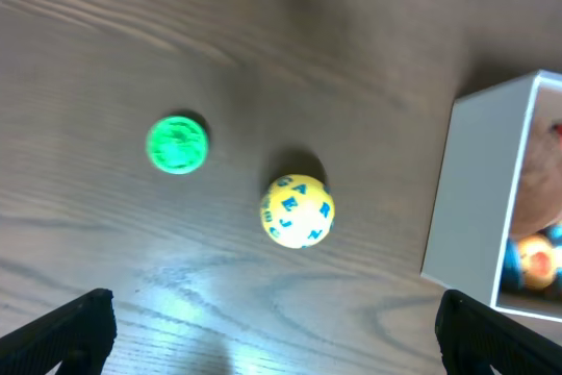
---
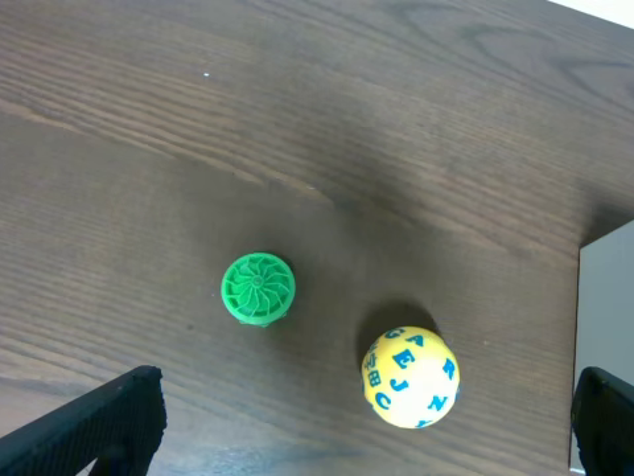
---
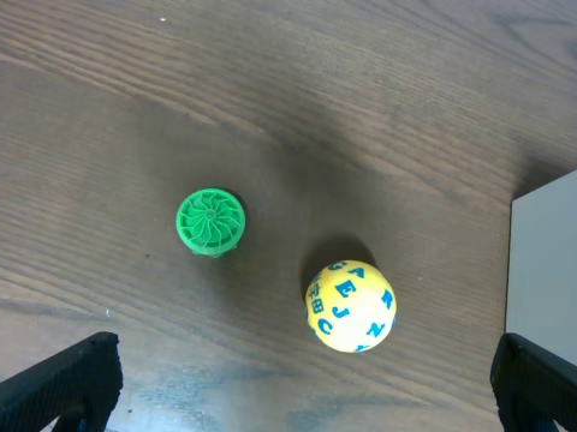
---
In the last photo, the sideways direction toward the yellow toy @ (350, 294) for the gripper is right.
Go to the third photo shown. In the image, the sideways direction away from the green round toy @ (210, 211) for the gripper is right.
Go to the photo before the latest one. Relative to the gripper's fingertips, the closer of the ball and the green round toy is the ball.
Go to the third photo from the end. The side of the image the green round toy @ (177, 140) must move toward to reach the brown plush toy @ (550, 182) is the right.
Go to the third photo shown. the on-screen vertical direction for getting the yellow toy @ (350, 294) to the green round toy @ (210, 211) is up
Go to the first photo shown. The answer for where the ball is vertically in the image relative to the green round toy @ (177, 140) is down.
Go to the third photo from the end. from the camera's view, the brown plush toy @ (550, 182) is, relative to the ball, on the right.
